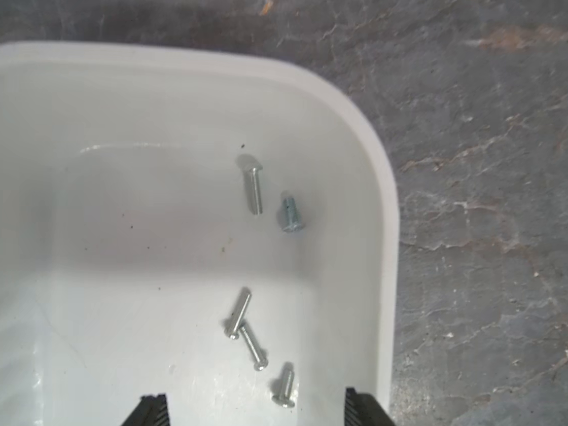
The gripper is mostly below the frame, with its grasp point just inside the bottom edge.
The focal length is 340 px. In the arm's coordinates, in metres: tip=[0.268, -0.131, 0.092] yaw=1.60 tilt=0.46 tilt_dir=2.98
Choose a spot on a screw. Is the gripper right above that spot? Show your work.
Screw: at (244, 328)
Spot straight below the gripper: (237, 331)
Gap right in the image: about 0.003 m
Gap up in the image: about 0.001 m
Image right, in the arm's axes = (cos(yaw), sin(yaw)) = (cos(1.60), sin(1.60)) = (-0.029, 1.000)
Image up, in the arm's axes = (-sin(yaw), cos(yaw)) = (-1.000, -0.029)
Move = gap right * image right + gap up * image up = 0.003 * (-0.029, 1.000) + 0.001 * (-1.000, -0.029) = (-0.001, 0.003) m
Goal = tip + move = (0.268, -0.131) + (-0.001, 0.003) = (0.267, -0.128) m
Length of the move = sqrt((-0.001)^2 + 0.003^2) = 0.003 m
Lined up (within 0.02 m)? 0.003 < 0.02, so yes
